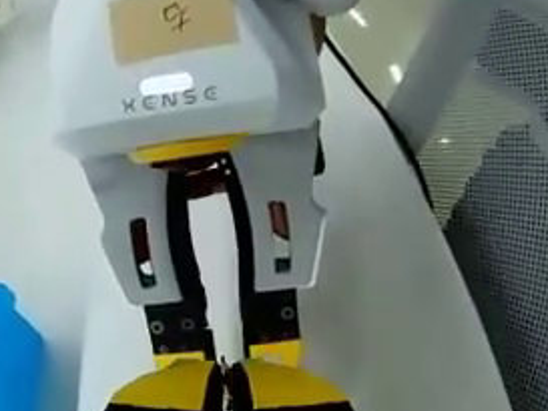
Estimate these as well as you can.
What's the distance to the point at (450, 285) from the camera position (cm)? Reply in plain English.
Seen from the camera, the point at (450, 285) lies at a depth of 24.6 cm.

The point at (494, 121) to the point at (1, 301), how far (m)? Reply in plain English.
The straight-line distance between the point at (494, 121) and the point at (1, 301) is 0.343 m.

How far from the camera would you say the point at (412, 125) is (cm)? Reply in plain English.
The estimated depth of the point at (412, 125) from the camera is 34.2 cm.

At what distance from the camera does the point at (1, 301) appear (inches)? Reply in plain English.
The point at (1, 301) appears at a camera distance of 7.6 in.

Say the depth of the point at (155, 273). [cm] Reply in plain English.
The camera is separated from the point at (155, 273) by 15.0 cm.

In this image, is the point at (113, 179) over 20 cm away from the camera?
No

